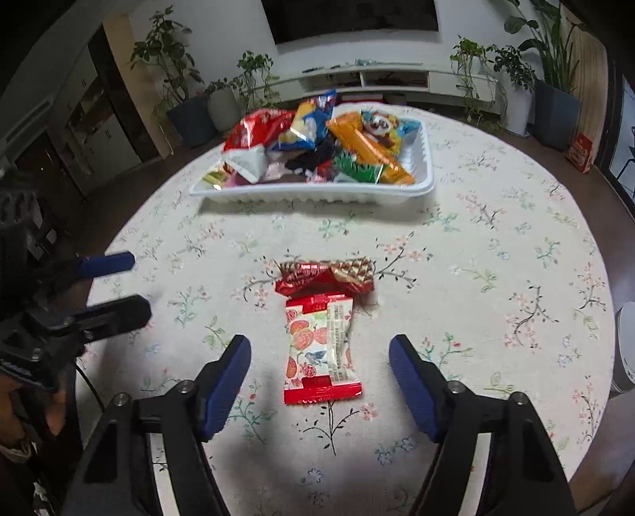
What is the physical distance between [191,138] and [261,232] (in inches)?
92.26

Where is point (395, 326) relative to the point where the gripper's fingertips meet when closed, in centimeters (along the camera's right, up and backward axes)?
(4.3, 0.7, -0.5)

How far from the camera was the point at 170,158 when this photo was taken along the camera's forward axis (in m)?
2.01

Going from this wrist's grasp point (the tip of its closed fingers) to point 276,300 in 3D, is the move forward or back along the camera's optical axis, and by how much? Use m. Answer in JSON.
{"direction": "forward", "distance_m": 0.033}

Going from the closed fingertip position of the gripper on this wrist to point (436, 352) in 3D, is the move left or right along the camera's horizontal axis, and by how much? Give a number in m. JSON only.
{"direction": "right", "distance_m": 0.065}

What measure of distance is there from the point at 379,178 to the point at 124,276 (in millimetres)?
297

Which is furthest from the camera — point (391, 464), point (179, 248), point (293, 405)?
point (179, 248)

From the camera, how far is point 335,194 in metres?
0.19

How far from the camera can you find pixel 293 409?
0.12m

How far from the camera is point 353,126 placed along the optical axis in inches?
8.37

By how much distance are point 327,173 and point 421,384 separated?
0.605 feet

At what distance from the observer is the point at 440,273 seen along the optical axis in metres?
0.15

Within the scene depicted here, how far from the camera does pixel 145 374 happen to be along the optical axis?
0.468 ft

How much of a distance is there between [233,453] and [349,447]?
0.212ft

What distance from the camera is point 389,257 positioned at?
16.5cm

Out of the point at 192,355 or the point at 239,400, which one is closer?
the point at 239,400

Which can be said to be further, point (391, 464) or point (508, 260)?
point (508, 260)

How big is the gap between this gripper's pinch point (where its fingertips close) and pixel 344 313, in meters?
0.02

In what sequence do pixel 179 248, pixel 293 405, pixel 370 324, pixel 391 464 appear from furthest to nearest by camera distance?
pixel 179 248 > pixel 370 324 > pixel 293 405 > pixel 391 464

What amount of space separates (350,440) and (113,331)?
5.00 inches

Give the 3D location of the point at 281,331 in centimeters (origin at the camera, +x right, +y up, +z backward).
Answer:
(-2.3, -3.4, -14.7)

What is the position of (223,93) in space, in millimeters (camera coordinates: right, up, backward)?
(-786, 1503, -1474)

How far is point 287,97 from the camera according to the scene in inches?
60.07

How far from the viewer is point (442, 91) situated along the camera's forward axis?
48.02 inches

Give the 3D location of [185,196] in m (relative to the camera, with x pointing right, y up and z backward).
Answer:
(-0.191, 0.114, -0.297)

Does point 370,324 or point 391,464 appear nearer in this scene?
point 391,464

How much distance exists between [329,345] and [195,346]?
9.8 centimetres
